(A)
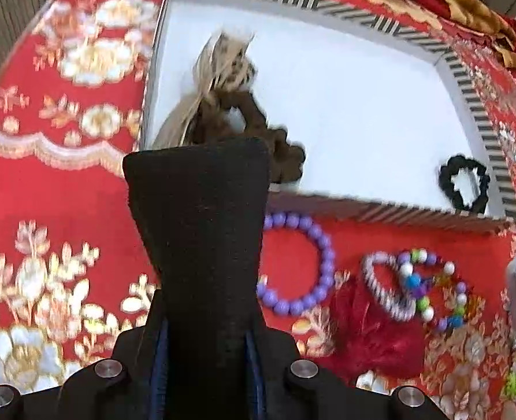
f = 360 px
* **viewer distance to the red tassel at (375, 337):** 20.0 centimetres
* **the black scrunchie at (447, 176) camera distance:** 29.2 centimetres
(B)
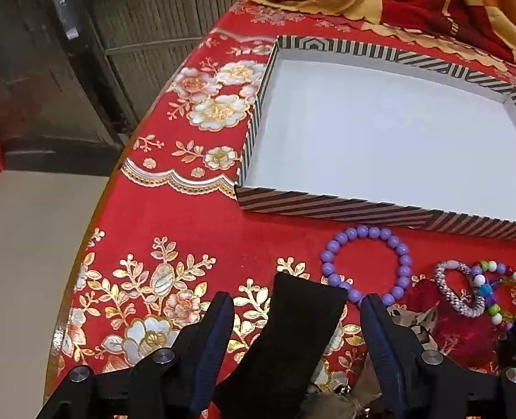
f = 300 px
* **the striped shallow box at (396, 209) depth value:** 19.3 centimetres
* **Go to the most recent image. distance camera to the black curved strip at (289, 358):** 15.7 centimetres
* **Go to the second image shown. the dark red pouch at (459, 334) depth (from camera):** 15.6 centimetres
